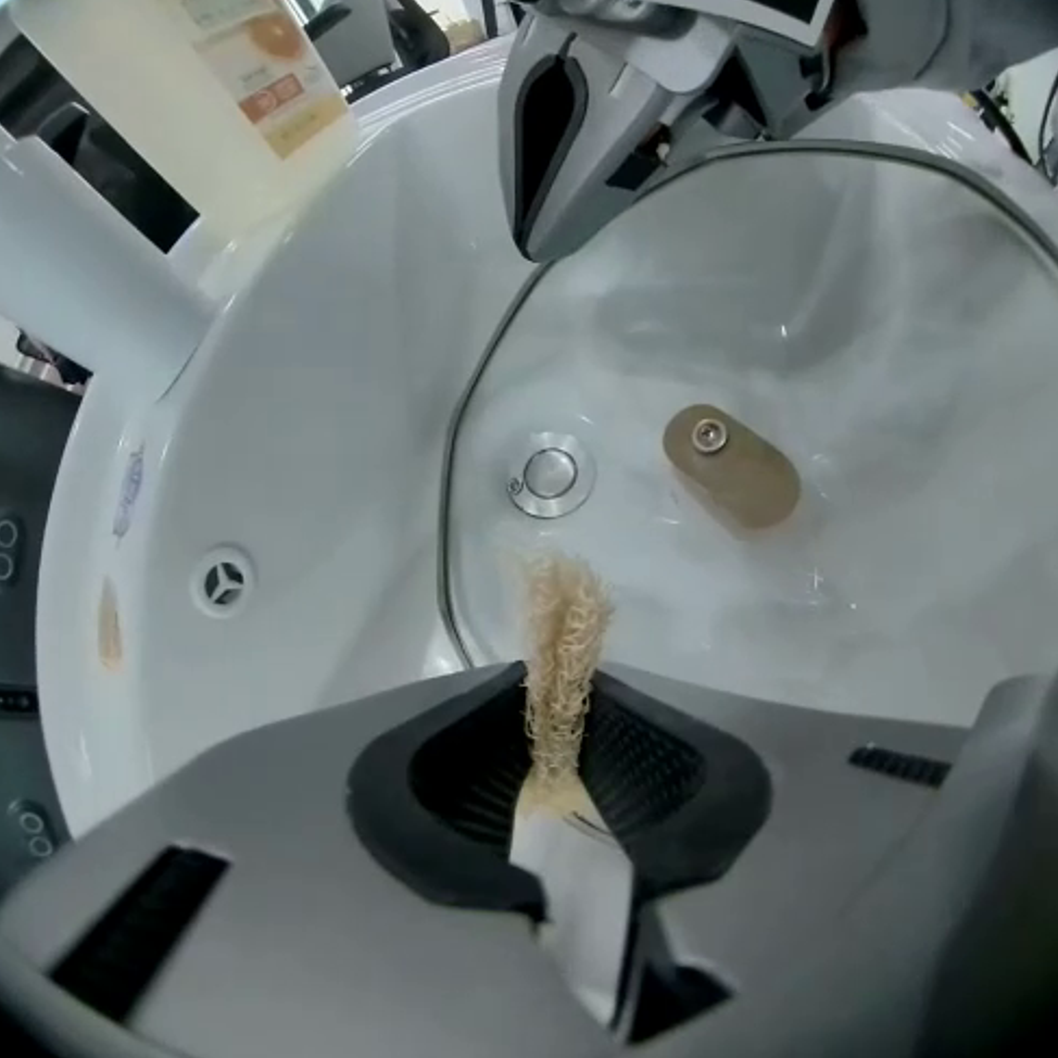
The drain at <552, 472> width?
Answer:
I'd estimate 5.5 cm.
Report the depth value at the drain at <552, 472>.
Answer:
I'd say 21.2 cm.
